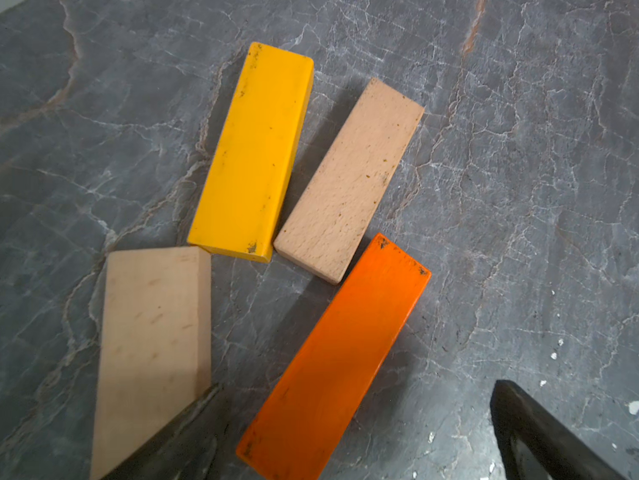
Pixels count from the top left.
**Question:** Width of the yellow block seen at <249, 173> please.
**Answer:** 3.0 cm

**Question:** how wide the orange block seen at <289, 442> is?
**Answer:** 2.8 cm

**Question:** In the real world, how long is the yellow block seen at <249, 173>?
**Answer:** 9.0 cm

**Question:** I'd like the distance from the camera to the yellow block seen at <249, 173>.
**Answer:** 11.4 cm

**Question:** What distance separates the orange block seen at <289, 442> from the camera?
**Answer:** 9.6 cm

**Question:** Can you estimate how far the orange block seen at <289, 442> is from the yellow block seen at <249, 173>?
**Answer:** 9.4 cm

